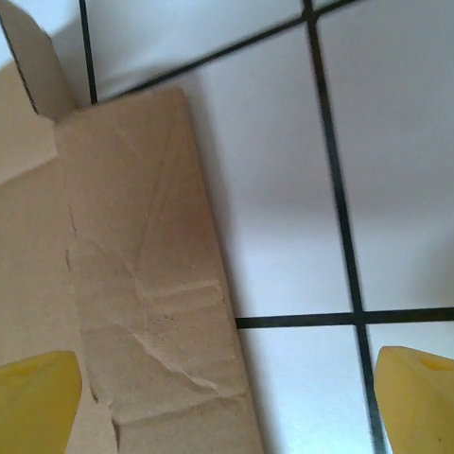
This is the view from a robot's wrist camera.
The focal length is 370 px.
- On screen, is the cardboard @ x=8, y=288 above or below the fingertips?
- above
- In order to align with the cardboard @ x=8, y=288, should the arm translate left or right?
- left
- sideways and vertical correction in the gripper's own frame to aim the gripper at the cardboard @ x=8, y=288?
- left: 11.7 cm / down: 4.6 cm
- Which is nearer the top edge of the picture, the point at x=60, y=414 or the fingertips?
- the fingertips
